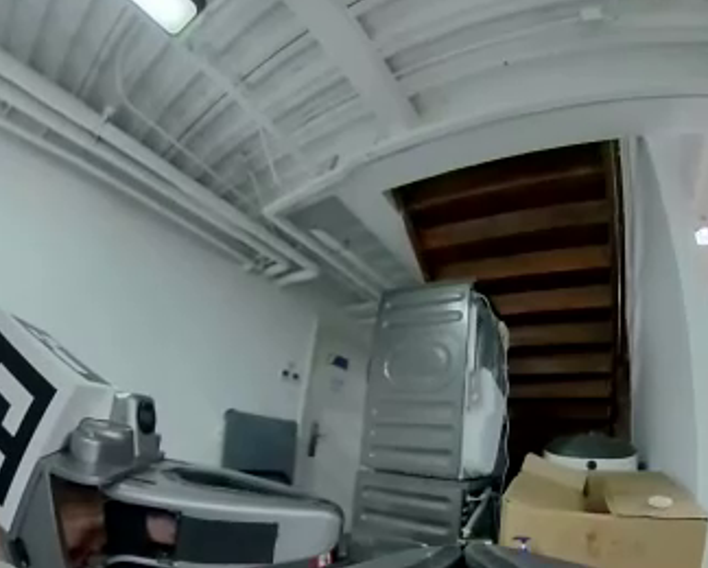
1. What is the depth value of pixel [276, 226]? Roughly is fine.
2.7 meters
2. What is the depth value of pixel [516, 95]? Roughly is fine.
1.4 meters
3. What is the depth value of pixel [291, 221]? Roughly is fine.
2.6 meters
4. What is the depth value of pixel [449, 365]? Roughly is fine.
1.2 meters
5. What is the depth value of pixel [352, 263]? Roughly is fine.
2.7 meters
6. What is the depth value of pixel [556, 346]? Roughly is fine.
2.0 meters
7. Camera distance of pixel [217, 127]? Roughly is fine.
2.1 meters
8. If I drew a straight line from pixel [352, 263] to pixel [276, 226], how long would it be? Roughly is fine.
0.6 meters
